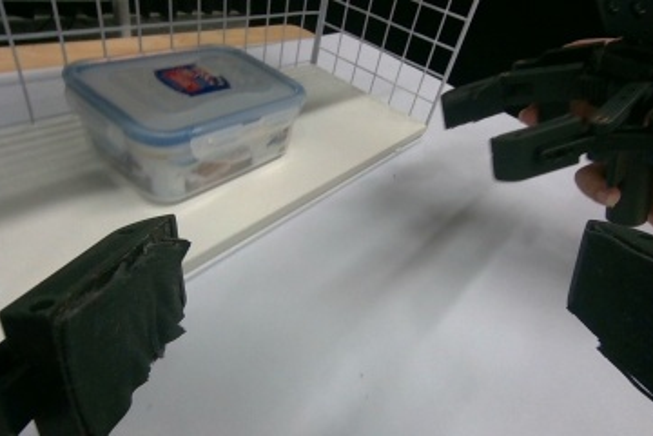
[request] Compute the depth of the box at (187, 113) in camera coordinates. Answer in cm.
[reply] 21.1 cm
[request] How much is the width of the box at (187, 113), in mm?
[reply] 120 mm
